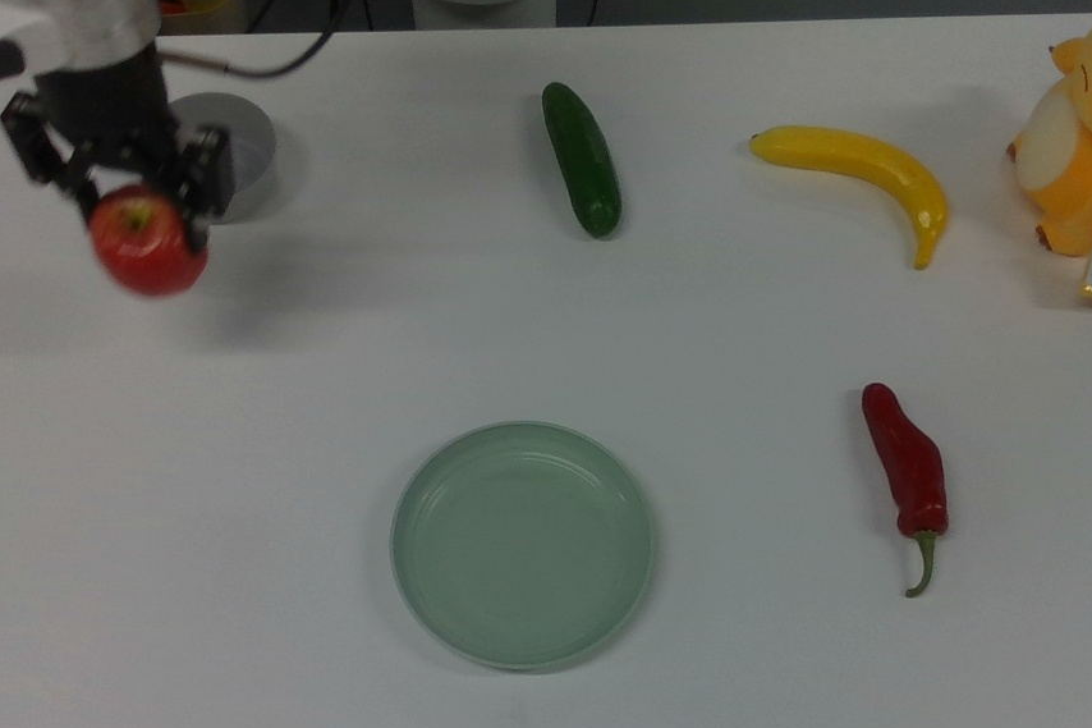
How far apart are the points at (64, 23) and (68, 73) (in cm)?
4.3
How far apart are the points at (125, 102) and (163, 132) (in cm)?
3.8
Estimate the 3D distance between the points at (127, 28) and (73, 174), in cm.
14.5
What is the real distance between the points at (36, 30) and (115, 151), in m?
0.124
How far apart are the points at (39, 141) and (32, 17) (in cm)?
15.6
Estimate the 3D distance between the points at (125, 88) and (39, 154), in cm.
11.8
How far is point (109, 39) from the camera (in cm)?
62.7
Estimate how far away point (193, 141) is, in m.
0.716
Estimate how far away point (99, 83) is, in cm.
65.2
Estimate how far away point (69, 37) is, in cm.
61.7
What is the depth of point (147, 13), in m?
0.640
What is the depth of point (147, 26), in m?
0.644
